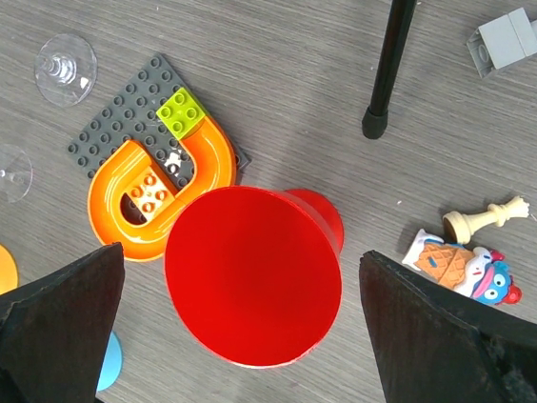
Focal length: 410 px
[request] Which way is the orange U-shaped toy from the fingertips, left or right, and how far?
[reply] Left by 9.7 centimetres
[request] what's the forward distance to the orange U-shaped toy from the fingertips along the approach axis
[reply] 16.4 centimetres
